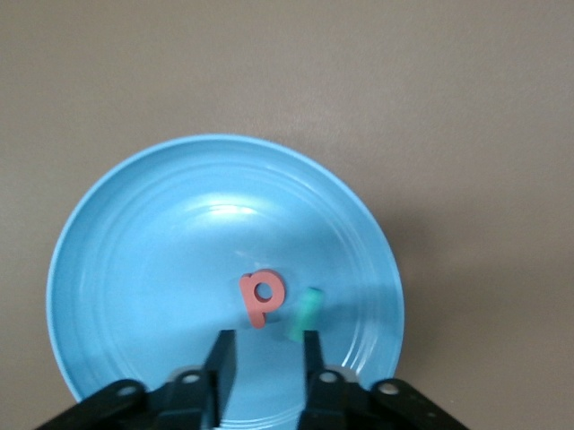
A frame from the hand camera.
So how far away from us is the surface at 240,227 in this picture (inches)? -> 8.0 inches
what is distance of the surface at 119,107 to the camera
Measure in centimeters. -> 20.6 centimeters
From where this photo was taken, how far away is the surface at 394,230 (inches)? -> 8.1 inches
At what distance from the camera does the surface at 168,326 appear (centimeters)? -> 21.0 centimeters
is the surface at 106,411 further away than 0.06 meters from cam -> Yes
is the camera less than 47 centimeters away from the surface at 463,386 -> Yes
